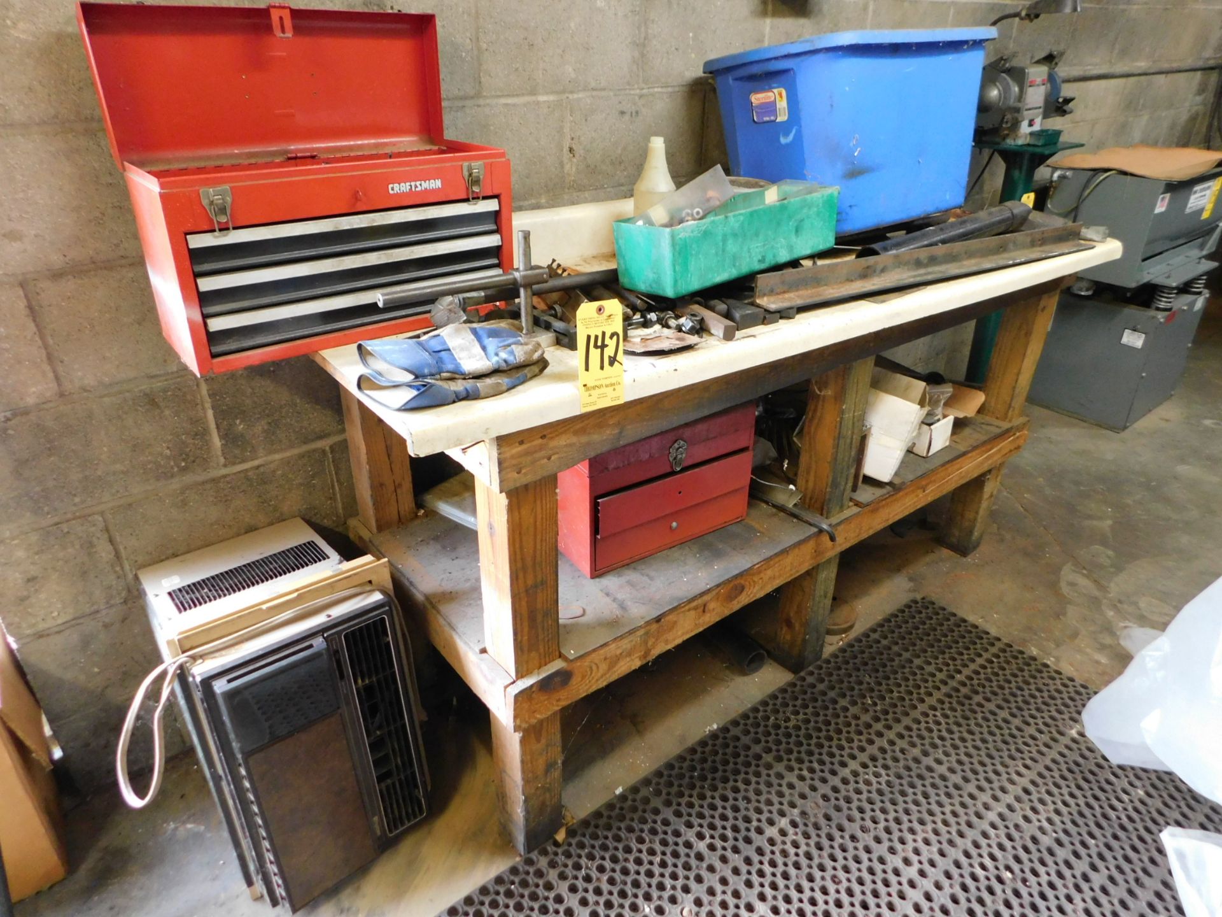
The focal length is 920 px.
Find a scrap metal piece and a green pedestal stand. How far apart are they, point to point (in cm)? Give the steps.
Scrap metal piece: pixel (912, 268), depth: about 181.3 cm
Green pedestal stand: pixel (1011, 190), depth: about 293.1 cm
Offset across the image: about 83.1 cm
Depth offset = 293.1 - 181.3 = 111.8 cm
Distance = sqrt(offset across the image^2 + depth offset^2) = sqrt(83.1^2 + 111.8^2) = 139.3 cm
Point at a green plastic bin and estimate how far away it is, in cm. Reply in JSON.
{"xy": [727, 240], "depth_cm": 153.7}
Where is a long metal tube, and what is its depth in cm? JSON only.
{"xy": [495, 288], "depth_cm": 144.6}
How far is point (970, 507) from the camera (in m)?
2.573
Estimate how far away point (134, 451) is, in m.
1.659
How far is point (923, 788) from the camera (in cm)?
184.6
